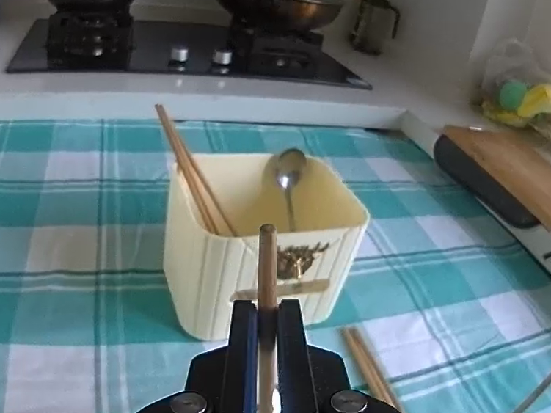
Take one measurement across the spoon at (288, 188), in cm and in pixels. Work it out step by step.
Actual size ≈ 7.3 cm
Opposite edges: (288, 149), (288, 220)
Size in the image = 220 - 149 = 71 px
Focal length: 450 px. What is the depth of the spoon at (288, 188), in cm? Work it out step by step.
Distance from the camera = focal length * actual size / size in the image = 450 * 7.3 / 71 = 46.3 cm
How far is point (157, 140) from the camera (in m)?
0.678
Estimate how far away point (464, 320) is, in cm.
47.6
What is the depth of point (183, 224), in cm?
36.7
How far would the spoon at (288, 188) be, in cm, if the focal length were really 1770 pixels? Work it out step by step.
Distance from the camera = focal length * actual size / size in the image = 1770 * 7.3 / 71 = 182.0 cm
